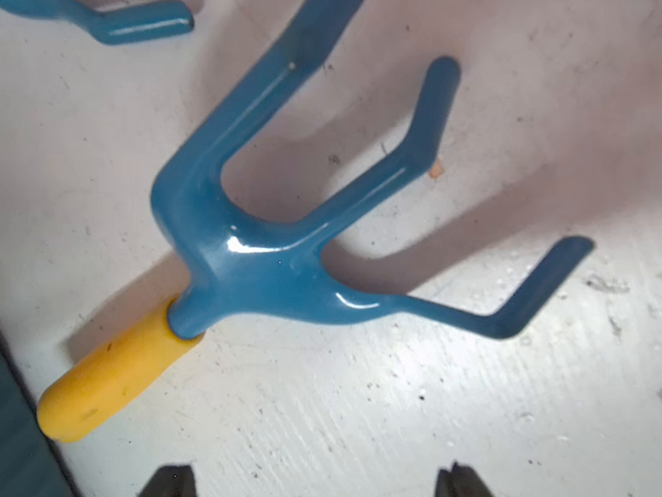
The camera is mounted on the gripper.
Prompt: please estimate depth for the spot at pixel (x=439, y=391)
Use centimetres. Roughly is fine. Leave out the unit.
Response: 15

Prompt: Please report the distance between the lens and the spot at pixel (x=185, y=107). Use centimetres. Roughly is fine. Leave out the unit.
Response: 14

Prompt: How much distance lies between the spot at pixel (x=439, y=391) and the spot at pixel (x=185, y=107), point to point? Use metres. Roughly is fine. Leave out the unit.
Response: 0.11

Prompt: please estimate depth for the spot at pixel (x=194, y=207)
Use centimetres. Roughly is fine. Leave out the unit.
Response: 13

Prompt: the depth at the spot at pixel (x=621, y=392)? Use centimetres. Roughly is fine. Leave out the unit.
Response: 13

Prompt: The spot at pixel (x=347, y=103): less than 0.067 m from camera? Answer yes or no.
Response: No

